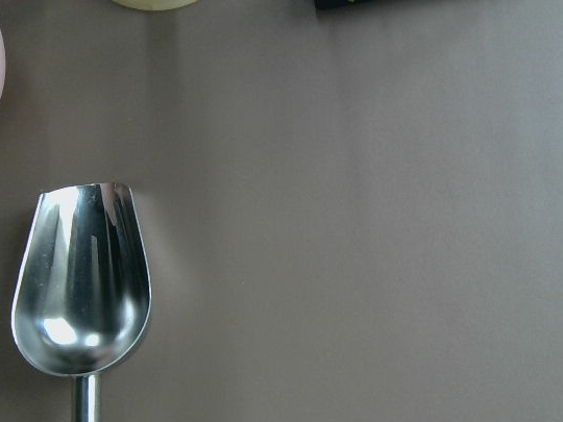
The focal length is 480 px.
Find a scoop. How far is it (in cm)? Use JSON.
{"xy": [81, 280], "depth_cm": 36.3}
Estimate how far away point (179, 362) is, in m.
0.372
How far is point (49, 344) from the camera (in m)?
0.341
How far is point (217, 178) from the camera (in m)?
0.386
